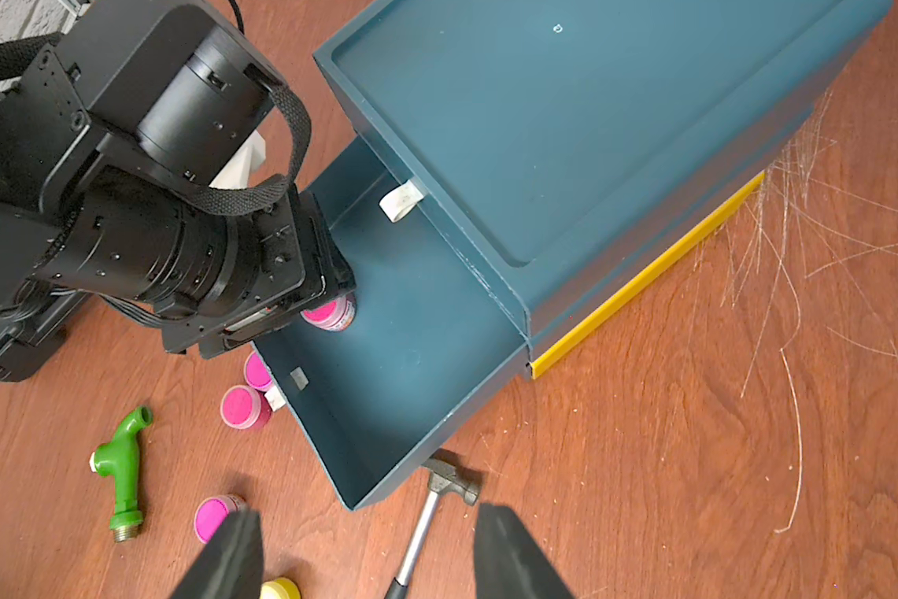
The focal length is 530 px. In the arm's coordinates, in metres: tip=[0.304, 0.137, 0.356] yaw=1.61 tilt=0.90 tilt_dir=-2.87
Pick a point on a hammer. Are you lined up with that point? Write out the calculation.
Hammer: at (410, 562)
Spot straight below the gripper: (497, 496)
Gap right in the picture ≈ -0.066 m
Gap up in the picture ≈ -0.042 m
Picture right, in the arm's axes = (cos(yaw), sin(yaw)) = (cos(1.61), sin(1.61)) = (-0.039, 0.999)
Picture up, in the arm's axes = (-sin(yaw), cos(yaw)) = (-0.999, -0.039)
Move = gap right · picture right + gap up · picture up = -0.066 · (-0.039, 0.999) + (-0.042) · (-0.999, -0.039) = (0.045, -0.064) m
New position = tip + move = (0.304, 0.137) + (0.045, -0.064) = (0.349, 0.073) m
Distance to move = √(0.045² + (-0.064)²) = 0.078 m
Lined up (within 0.02 m)? 0.078 ≥ 0.02, so no
